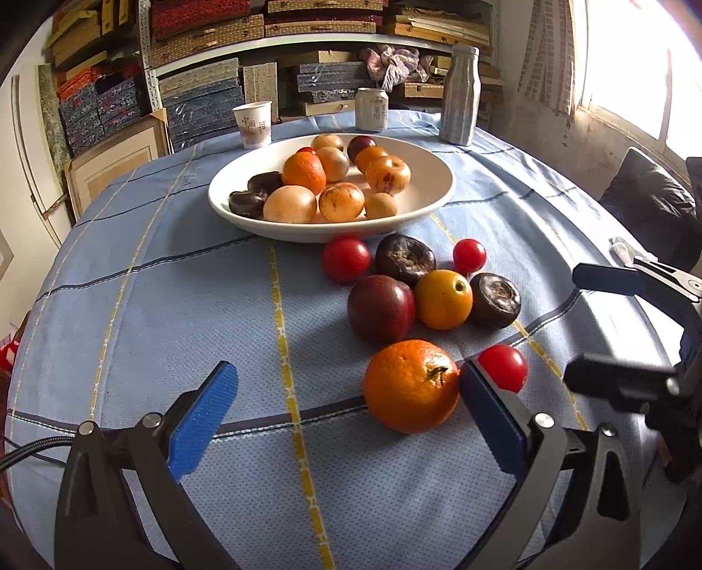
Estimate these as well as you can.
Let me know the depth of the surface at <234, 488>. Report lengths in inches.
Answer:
3.9in
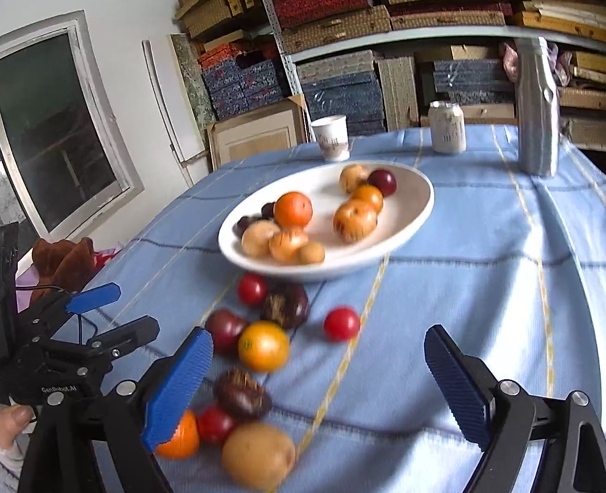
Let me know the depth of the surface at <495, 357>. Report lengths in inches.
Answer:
5.6in
